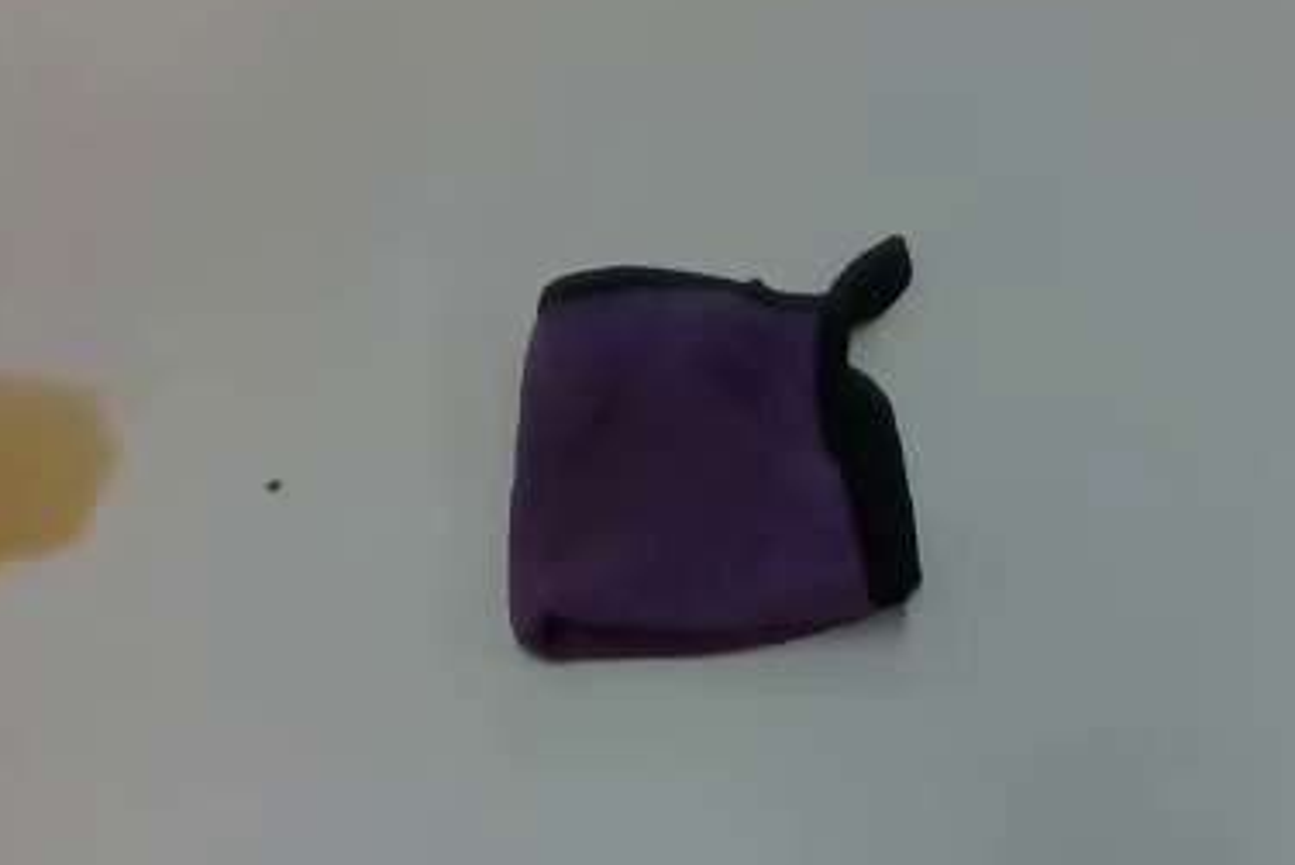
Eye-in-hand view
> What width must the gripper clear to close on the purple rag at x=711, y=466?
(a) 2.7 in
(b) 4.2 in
(b) 4.2 in
